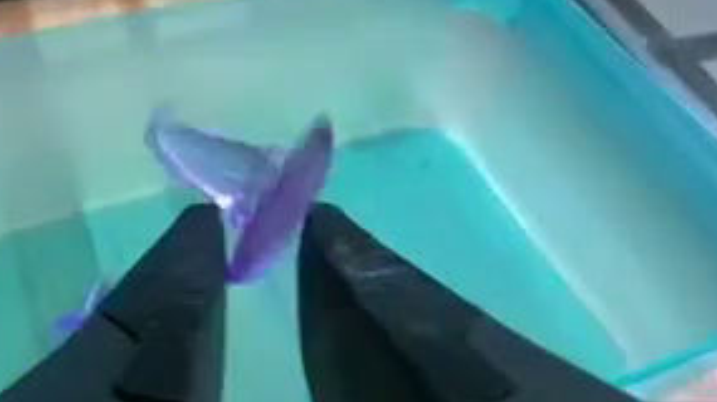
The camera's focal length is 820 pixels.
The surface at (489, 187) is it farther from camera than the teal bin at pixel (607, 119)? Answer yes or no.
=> Yes.
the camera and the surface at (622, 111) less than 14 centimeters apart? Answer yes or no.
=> No.
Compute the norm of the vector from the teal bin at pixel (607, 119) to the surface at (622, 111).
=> Somewhere around 6 millimeters.
